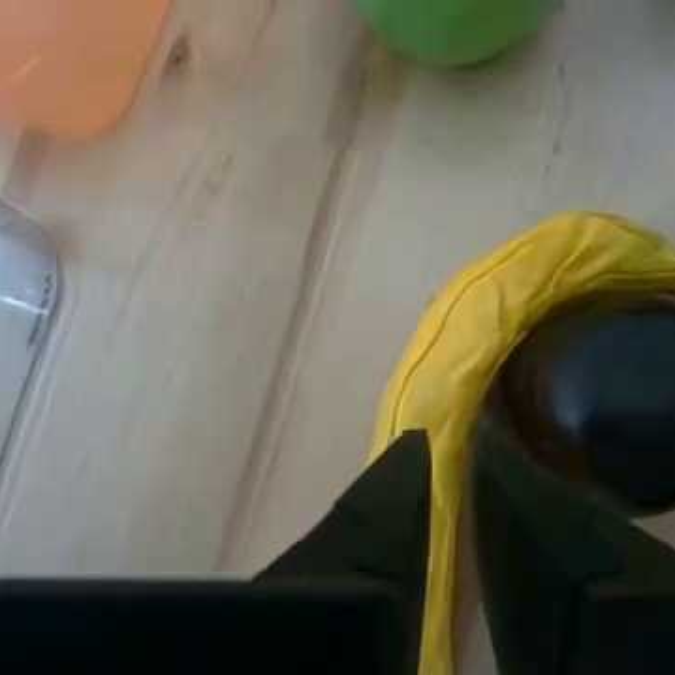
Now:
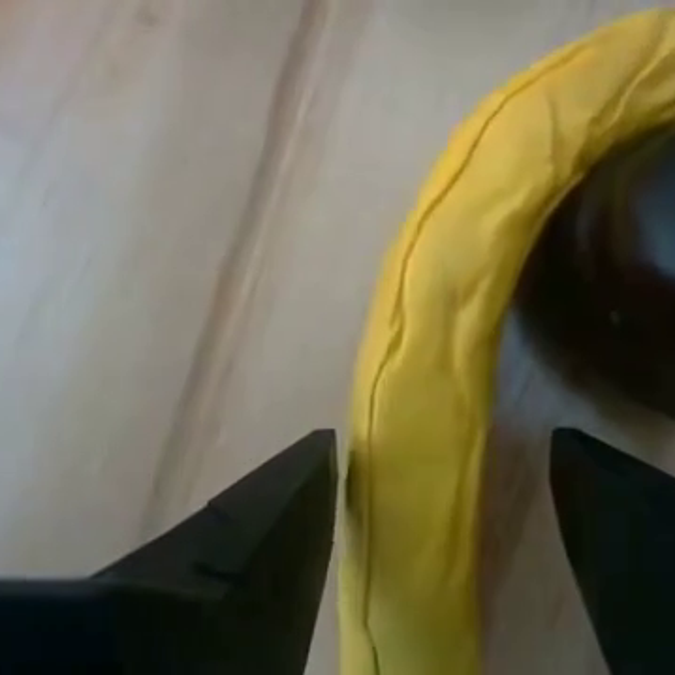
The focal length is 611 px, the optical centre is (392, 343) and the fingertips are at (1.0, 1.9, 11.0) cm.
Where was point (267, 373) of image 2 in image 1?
[304, 462]
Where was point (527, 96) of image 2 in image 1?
[482, 283]
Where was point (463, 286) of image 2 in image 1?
[436, 422]
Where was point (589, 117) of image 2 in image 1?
[527, 296]
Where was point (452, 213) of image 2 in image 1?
[428, 369]
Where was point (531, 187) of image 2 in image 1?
[484, 350]
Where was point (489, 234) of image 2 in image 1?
[454, 384]
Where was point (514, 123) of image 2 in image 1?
[472, 304]
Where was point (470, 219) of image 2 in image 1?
[441, 373]
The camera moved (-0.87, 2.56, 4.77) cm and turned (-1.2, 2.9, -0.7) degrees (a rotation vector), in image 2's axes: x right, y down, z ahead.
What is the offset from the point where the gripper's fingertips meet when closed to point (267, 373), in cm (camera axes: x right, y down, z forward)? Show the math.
Same point in image 1: (304, 462)
Lens distortion: small
Corrected for the turn = (304, 462) rotated by (1.2, -2.9, 0.7) degrees = (271, 448)
Disparity in y = 448 − 373 = 75 px
Pixels from centre = 448 − 343 = 105 px
Depth = (focal length × move down − pixels from centre × move ahead) ÷ disparity = (611 × 2.56 − 105 × 4.77) ÷ 75 = (1564.16 − 500.85) ÷ 75 = 1063.31 ÷ 75 = 14.2 cm
Right of the camera = (x − centre x) × depth ÷ focal length = (267 − 392) × 14.2 ÷ 611 = -2.9 cm
Down from the camera = (y − centre y) × depth ÷ focal length = (373 − 343) × 14.2 ÷ 611 = 0.7 cm
From the fingertips = (right, down, depth) − fingertips = (-2.9, 0.7, 14.2) − (1.0, 1.9, 11.0) = (-3.9, -1.2, 3.2) cm
If I closed now, would that point be between the fingertips? no
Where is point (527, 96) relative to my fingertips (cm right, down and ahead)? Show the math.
Same point in image 1: (482, 283)
Lens distortion: small
Corrected for the turn = (482, 283) rotated by (1.2, -2.9, 0.7) degrees = (452, 271)
Disparity in y = 271 − 96 = 175 px
Pixels from centre = 271 − 343 = -72 px
Depth = (focal length × move down − pixels from centre × move ahead) ÷ disparity = (611 × 2.56 − (-72) × 4.77) ÷ 175 = (1564.16 − (-343.44)) ÷ 175 = 1907.6 ÷ 175 = 10.9 cm
Right of the camera = (x − centre x) × depth ÷ focal length = (527 − 392) × 10.9 ÷ 611 = 2.4 cm
Down from the camera = (y − centre y) × depth ÷ focal length = (96 − 343) × 10.9 ÷ 611 = -4.4 cm
From the fingertips = (right, down, depth) − fingertips = (2.4, -4.4, 10.9) − (1.0, 1.9, 11.0) = (1.4, -6.3, -0.1) cm
If I closed now, would that point be between the fingertips? no
